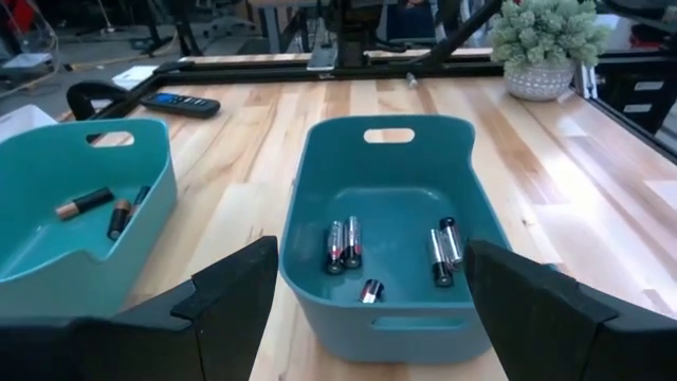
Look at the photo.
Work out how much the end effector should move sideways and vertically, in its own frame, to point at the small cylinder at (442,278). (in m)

right: 0.064 m / down: 0.090 m

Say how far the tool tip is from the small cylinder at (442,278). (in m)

0.163 m

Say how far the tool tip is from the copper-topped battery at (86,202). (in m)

0.354 m

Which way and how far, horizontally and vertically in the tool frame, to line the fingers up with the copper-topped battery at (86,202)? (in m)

left: 0.268 m / down: 0.069 m

